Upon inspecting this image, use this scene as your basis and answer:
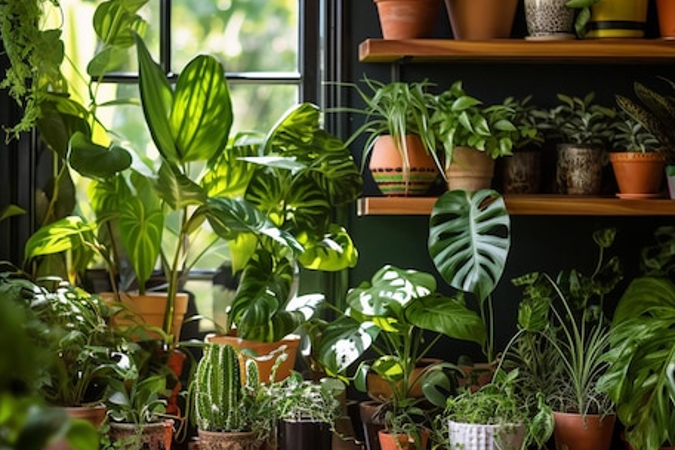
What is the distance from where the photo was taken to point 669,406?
305 cm

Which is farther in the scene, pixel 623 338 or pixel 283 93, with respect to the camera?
pixel 283 93

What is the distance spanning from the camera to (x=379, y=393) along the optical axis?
3402 mm

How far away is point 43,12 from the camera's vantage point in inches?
134

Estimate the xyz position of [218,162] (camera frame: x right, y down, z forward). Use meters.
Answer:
(-0.33, -0.17, 3.50)

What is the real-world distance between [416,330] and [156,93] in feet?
3.28

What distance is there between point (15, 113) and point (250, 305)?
3.03 ft

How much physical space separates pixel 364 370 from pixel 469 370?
0.28 meters

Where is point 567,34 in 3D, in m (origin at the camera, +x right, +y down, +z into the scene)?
(0.62, -0.51, 3.38)

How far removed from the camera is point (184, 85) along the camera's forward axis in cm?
329

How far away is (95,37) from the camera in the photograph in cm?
369

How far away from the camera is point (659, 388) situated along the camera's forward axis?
3.04 m

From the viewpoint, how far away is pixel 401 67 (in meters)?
3.59

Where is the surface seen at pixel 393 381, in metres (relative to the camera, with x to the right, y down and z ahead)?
(0.15, 0.41, 3.30)

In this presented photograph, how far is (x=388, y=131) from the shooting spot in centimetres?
340

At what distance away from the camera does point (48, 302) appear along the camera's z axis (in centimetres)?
319

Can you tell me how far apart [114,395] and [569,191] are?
1.32m

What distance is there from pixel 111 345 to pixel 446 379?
0.88m

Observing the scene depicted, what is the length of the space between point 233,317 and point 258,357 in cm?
13
